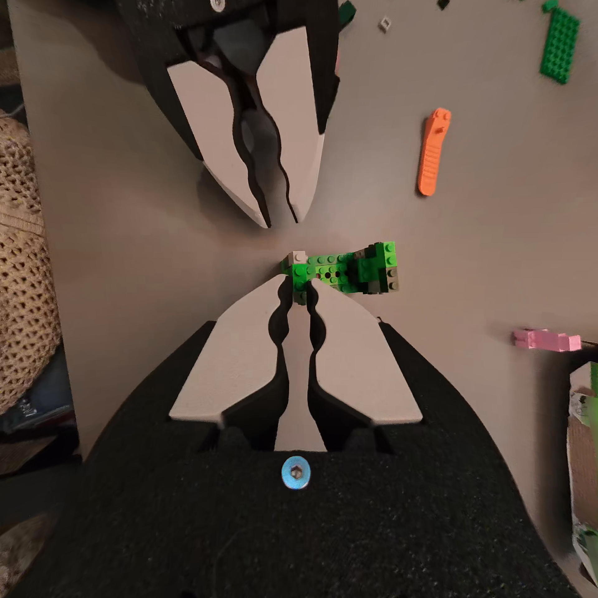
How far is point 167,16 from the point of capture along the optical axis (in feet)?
0.345

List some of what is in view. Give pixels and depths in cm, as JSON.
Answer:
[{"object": "green brick", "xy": [299, 273], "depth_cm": 14.0}, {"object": "green plate", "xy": [559, 48], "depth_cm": 24.8}, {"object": "separator", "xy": [432, 152], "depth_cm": 22.1}]

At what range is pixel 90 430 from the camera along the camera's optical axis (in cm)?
17.7

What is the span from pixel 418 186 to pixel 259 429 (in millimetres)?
234

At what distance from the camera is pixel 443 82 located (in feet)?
0.747

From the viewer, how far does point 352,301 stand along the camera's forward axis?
107mm

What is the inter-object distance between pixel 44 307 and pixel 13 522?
0.747 feet

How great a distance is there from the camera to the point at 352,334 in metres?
0.089

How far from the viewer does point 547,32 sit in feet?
0.819

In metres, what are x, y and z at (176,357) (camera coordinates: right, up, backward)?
(-0.039, -0.018, -0.079)

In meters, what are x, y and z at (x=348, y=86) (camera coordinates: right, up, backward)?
(0.041, 0.177, -0.209)

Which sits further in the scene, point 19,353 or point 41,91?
point 19,353

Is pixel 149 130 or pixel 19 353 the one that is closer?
pixel 149 130

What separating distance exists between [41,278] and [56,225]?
0.088 metres

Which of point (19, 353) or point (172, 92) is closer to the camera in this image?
point (172, 92)

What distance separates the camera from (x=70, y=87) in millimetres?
168

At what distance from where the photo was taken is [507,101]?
0.243 metres

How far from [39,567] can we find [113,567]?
0.015 meters
